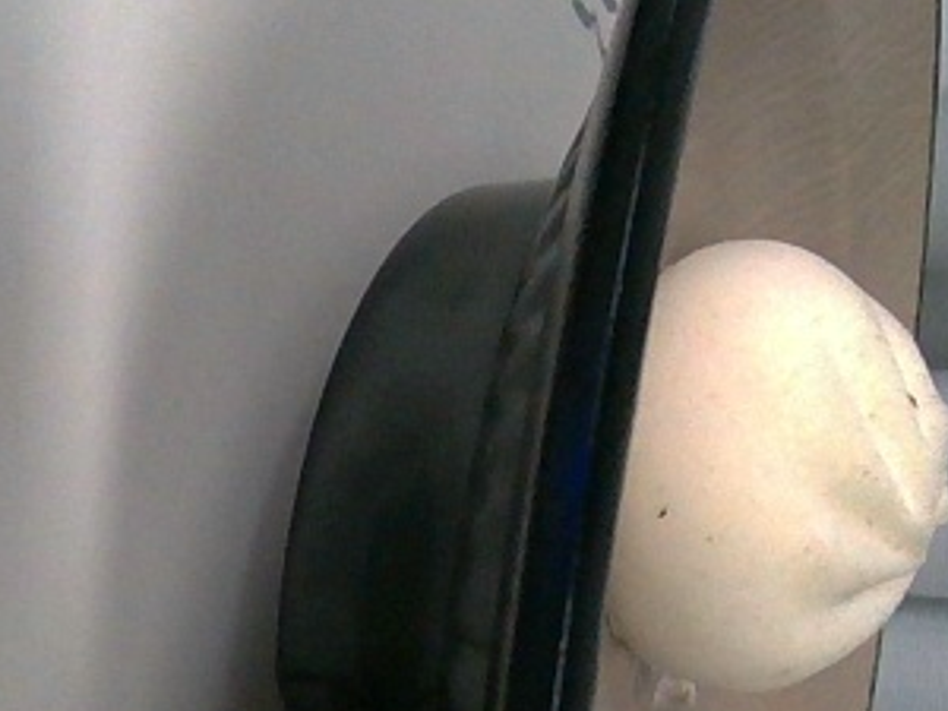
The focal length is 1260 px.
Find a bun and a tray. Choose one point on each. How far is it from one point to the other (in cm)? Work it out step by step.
Bun: pixel (775, 485), depth ~ 13.7 cm
Tray: pixel (61, 216), depth ~ 11.8 cm
Offset in the image plane ~ 7.8 cm
Depth offset = 13.7 - 11.8 = 1.9 cm
Total distance = sqrt(offset in the image plane**2 + depth offset**2) = sqrt(7.8**2 + 1.9**2) = 8.0 cm
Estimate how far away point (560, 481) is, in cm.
7.1
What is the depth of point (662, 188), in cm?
7.1
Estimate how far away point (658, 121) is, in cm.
7.1
